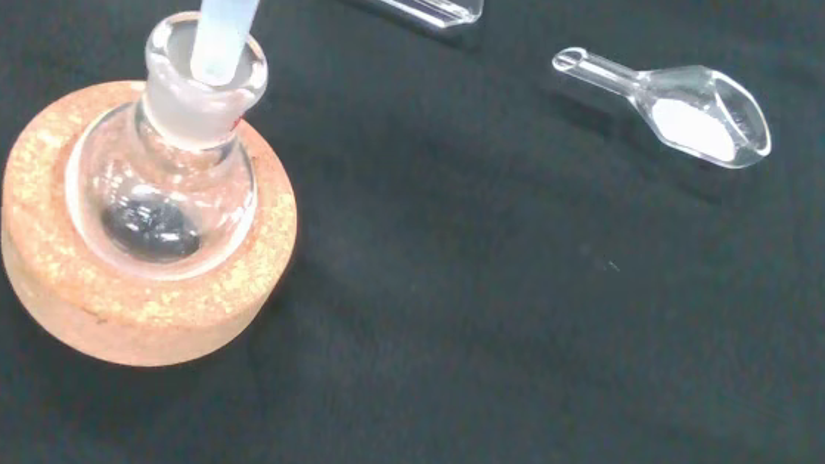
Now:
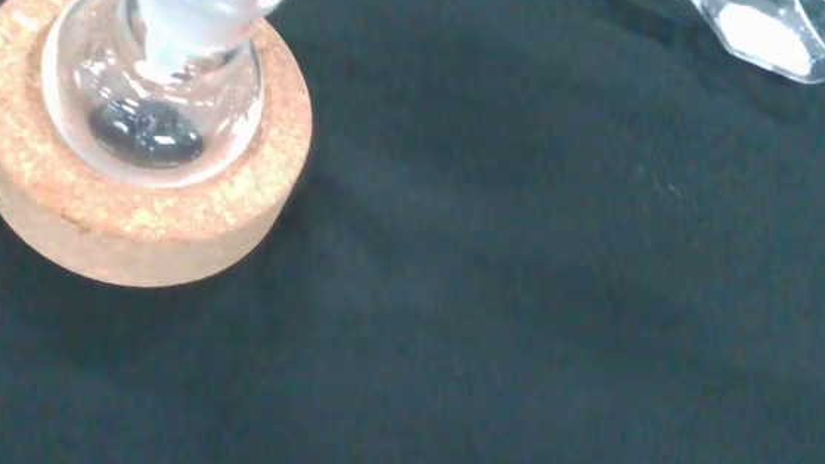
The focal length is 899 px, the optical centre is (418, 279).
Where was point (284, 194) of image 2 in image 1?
[273, 283]
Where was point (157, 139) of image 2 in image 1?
[163, 236]
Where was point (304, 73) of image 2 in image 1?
[290, 176]
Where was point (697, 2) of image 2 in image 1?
[632, 99]
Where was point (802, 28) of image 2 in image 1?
[725, 120]
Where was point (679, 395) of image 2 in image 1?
[623, 452]
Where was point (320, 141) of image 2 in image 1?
[303, 231]
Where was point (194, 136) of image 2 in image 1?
[194, 233]
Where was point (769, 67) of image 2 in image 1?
[698, 154]
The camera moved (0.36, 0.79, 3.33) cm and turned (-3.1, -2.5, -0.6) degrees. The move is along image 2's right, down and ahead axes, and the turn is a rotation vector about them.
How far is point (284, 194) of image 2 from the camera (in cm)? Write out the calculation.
Match in image 1: (273, 283)
Lens distortion: small
Without the rotation = (273, 283) rotated by (3.1, 2.5, 0.6) degrees = (313, 233)
Parallax in y = 233 - 194 = 39 px
Pixels from centre = 233 - 279 = -46 px
Depth = (focal length × move down - pixels from centre × move ahead) / parallax = (899 × 0.79 - (-46) × 3.33) / 39 = (710.21 - (-153.18)) / 39 = 863.39 / 39 = 22.1 cm
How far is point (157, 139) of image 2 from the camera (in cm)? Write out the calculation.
Match in image 1: (163, 236)
Lens distortion: small
Without the rotation = (163, 236) rotated by (3.1, 2.5, 0.6) degrees = (205, 185)
Parallax in x = 205 - 157 = 48 px
Pixels from centre = 205 - 418 = -213 px
Depth = (focal length × move right - pixels from centre × move ahead) / parallax = (899 × 0.36 - (-213) × 3.33) / 48 = (323.64 - (-709.29)) / 48 = 1032.93 / 48 = 21.5 cm
